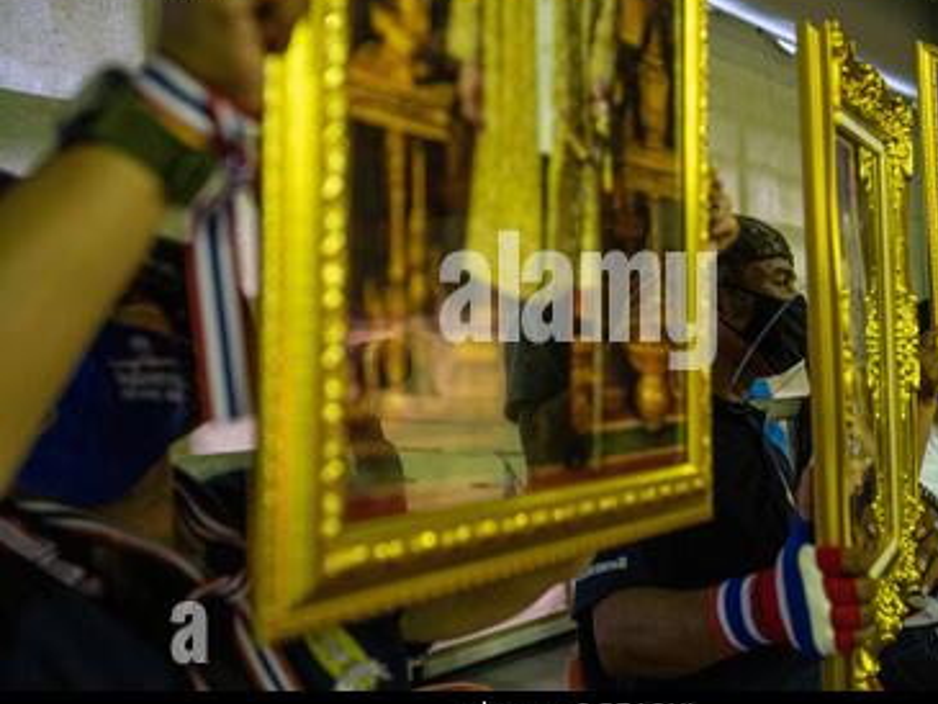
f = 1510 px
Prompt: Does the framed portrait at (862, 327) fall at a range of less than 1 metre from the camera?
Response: no

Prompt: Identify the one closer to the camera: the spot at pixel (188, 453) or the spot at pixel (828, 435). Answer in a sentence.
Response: The spot at pixel (188, 453) sits closer.

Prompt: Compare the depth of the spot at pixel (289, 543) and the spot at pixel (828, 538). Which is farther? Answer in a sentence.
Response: I think the spot at pixel (828, 538).

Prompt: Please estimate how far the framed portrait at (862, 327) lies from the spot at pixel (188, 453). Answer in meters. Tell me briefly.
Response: Approximately 0.91 metres.

